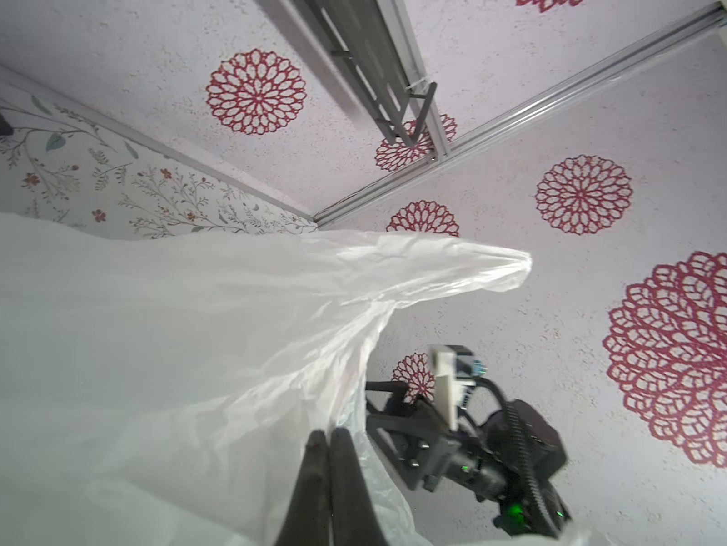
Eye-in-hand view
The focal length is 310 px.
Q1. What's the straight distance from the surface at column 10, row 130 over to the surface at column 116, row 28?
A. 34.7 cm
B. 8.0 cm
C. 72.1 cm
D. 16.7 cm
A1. D

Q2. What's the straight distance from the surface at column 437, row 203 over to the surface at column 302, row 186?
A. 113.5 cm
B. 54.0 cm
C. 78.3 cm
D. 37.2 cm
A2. D

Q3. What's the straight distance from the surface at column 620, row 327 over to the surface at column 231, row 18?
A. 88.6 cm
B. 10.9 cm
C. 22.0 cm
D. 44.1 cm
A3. A

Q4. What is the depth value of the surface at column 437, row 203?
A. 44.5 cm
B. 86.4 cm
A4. B

